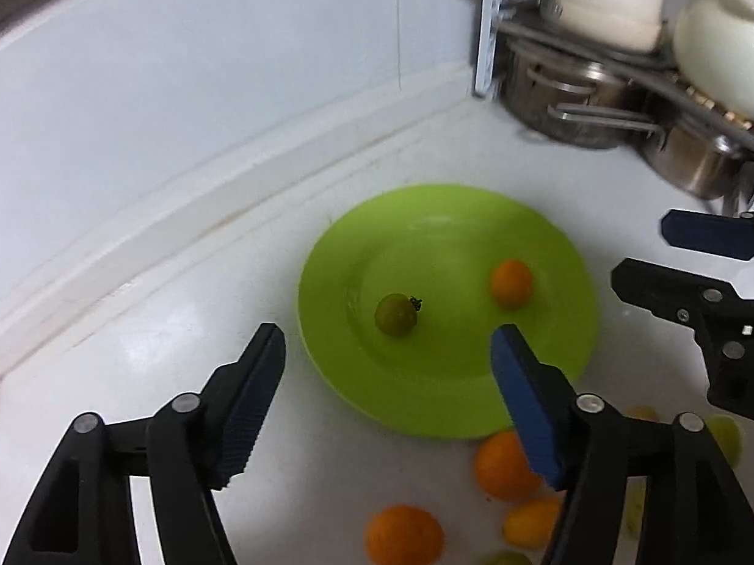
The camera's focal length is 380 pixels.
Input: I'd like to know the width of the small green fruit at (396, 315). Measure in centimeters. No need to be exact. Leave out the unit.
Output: 3
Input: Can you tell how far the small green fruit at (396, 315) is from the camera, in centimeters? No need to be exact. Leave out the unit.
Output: 24
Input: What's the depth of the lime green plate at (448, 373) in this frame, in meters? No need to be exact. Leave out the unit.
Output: 0.23
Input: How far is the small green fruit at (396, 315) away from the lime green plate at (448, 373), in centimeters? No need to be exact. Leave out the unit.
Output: 5
